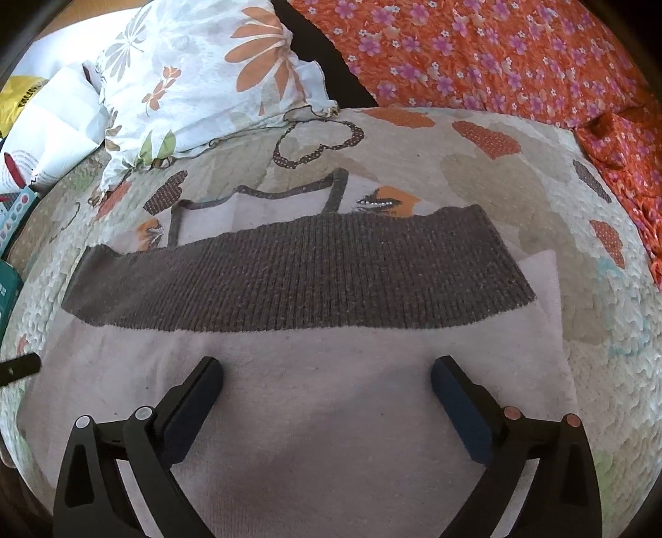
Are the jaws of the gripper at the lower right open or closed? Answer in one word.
Open
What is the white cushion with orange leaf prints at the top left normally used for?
Resting the head on
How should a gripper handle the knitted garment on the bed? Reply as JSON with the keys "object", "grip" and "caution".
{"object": "knitted garment", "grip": "pinch a fold of the fabric gently with both grippers", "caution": "avoid pulling hard, as the knit could stretch or snag"}
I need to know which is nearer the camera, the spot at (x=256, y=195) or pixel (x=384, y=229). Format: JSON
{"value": "pixel (x=384, y=229)"}
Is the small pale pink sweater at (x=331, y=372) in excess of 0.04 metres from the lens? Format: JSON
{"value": true}
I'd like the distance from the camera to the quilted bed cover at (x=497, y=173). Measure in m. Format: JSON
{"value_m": 0.182}
